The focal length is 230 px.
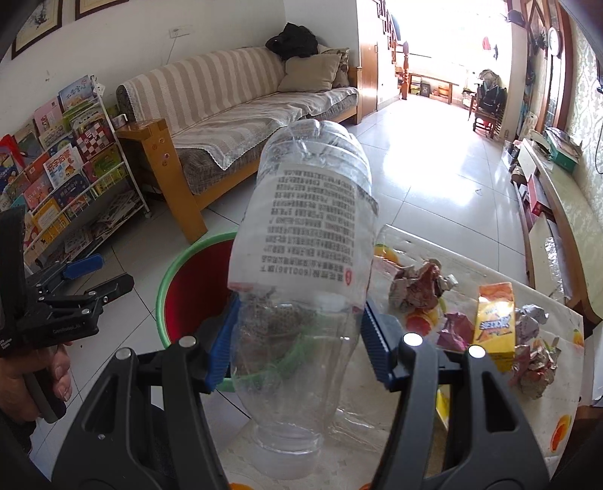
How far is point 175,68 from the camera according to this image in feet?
3.249

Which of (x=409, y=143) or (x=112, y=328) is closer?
(x=112, y=328)

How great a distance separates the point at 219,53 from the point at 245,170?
3.258ft

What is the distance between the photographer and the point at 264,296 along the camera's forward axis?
0.084 meters

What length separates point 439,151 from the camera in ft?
5.248

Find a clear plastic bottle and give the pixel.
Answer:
(305, 241)

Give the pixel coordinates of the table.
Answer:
(565,426)

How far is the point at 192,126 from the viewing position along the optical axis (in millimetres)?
1241

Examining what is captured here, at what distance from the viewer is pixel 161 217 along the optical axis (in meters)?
1.214

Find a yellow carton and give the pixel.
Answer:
(494, 323)

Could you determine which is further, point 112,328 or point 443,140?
point 443,140

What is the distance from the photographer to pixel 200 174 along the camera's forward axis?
2.897 feet

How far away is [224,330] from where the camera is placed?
0.084 m

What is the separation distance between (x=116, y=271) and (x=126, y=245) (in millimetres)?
187

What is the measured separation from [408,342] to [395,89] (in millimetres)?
3743

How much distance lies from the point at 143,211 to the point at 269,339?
4.884ft

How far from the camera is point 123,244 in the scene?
108.1 centimetres

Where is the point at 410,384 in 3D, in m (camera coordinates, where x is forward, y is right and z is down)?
(0.052, 0.032, 0.043)

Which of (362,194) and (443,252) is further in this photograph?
(443,252)

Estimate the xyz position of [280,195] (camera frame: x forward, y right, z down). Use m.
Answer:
(0.091, -0.008, -0.016)
